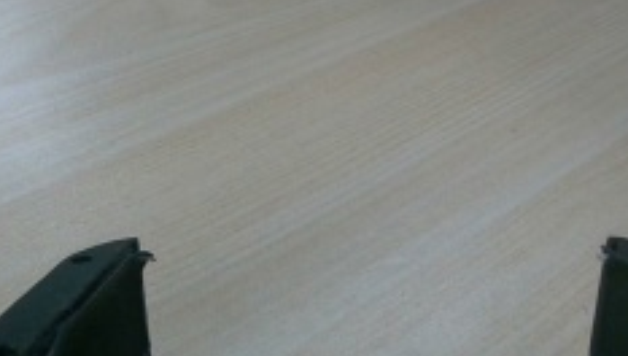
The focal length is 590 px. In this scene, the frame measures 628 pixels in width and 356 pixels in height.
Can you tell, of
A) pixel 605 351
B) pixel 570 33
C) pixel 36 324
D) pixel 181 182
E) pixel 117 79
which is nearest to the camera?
pixel 36 324

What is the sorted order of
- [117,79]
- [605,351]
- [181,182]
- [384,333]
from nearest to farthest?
[605,351], [384,333], [181,182], [117,79]

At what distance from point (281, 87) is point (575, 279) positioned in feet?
0.350

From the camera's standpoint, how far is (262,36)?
0.215 metres

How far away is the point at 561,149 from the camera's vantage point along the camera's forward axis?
17.6cm

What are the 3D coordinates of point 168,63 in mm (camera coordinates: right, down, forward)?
(-49, -38, 203)

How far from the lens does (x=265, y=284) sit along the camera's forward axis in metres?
0.142

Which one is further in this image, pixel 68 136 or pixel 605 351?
pixel 68 136

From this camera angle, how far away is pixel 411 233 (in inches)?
6.04

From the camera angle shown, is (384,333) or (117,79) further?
(117,79)

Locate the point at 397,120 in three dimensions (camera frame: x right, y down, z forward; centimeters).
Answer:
(2.6, -1.8, 18.4)

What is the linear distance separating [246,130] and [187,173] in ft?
0.079

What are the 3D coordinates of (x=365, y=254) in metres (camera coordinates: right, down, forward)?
(0.013, 0.020, 0.148)

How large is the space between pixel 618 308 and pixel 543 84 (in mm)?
124

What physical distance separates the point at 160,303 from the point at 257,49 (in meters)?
0.104

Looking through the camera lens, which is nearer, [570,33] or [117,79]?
[117,79]

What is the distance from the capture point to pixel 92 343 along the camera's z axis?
0.075m

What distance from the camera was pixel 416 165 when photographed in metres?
0.170

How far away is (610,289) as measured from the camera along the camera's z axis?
0.090m

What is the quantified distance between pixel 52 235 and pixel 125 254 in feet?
0.243

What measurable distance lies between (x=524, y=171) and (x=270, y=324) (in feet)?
0.286

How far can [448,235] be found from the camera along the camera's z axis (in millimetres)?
153

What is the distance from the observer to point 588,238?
15.3 centimetres
